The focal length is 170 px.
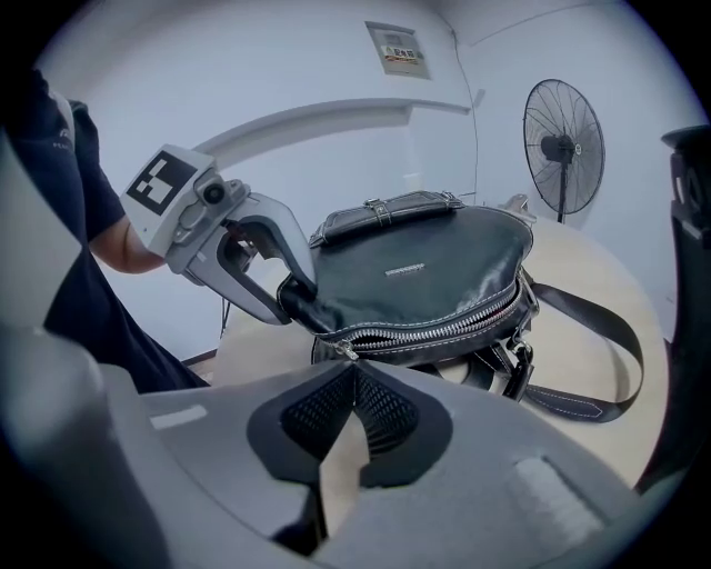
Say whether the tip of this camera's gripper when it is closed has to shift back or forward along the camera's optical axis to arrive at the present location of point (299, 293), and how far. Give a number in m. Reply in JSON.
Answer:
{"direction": "forward", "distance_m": 0.029}

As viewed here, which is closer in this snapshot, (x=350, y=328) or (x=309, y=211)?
(x=350, y=328)

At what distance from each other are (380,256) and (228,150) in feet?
4.155

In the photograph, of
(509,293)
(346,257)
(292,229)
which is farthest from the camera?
(346,257)

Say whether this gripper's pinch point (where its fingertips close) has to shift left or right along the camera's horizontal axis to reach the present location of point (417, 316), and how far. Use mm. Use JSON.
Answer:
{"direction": "right", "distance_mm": 52}

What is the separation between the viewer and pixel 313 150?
0.907m

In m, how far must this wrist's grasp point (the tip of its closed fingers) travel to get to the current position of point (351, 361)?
0.007

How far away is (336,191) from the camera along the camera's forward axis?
1.072 m

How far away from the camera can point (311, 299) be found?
0.135 metres

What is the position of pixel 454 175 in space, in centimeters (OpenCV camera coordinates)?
(83.8, -87.7, 116.4)

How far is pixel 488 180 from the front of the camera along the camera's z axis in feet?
3.585

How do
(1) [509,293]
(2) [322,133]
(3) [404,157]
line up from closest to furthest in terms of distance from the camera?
(1) [509,293]
(2) [322,133]
(3) [404,157]

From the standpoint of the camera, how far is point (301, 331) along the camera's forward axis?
9.37 inches

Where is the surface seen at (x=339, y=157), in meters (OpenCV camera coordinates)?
(-0.110, -0.809, 0.972)

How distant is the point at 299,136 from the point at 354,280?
46.60 inches

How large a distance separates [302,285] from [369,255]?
78 mm

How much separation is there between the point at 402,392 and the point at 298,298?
10.2cm

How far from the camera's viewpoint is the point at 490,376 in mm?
114

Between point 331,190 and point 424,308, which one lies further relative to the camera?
point 331,190

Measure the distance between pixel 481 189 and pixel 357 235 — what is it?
5.447 feet

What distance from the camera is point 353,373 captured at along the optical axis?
97 mm

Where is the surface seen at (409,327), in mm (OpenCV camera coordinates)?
(39, 35, 115)

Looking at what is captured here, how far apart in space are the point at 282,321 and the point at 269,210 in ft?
0.330

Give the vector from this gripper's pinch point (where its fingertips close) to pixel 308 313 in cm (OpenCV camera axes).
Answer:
(-2.9, -2.6, 1.7)

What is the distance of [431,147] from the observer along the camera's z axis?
104.6cm

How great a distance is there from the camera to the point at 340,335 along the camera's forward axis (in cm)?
12.0

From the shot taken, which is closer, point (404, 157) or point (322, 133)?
point (322, 133)
